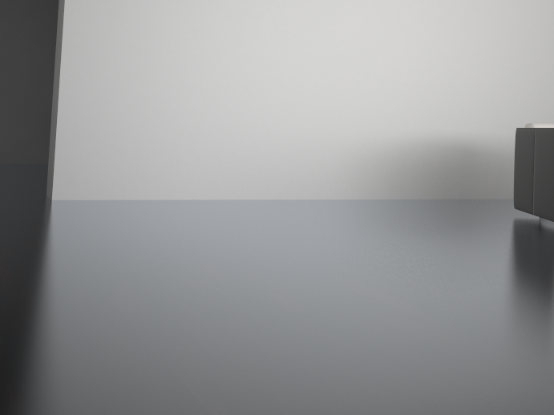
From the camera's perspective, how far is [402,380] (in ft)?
5.70

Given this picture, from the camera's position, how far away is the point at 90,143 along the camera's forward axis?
16.7 ft

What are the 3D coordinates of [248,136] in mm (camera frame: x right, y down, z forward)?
(-223, -560, 5589)

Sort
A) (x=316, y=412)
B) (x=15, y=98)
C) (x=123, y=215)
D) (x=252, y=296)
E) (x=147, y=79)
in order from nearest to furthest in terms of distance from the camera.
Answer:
(x=316, y=412) < (x=252, y=296) < (x=123, y=215) < (x=147, y=79) < (x=15, y=98)

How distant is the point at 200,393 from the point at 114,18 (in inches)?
157

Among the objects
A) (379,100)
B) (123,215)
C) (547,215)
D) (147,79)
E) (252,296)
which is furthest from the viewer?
(379,100)

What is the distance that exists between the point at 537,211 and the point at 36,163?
6152 mm

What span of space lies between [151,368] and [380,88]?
15.3ft

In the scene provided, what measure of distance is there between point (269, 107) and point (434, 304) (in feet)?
11.2

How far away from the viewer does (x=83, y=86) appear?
5.01m

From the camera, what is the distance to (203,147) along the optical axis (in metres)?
5.44

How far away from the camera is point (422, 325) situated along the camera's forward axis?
7.25ft

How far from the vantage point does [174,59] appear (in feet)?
17.2

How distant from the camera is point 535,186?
4.93 meters

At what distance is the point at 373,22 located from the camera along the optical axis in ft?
19.5

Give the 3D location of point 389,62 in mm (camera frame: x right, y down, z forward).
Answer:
(983, -1263, 6050)

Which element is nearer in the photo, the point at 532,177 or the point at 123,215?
the point at 123,215

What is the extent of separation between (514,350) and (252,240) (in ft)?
6.03

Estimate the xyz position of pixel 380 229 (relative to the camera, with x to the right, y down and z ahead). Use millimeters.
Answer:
(617, 127, 4278)

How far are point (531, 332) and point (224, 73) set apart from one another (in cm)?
373

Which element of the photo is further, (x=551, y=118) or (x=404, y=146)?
(x=551, y=118)

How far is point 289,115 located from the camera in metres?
5.71

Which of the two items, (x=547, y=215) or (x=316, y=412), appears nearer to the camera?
(x=316, y=412)
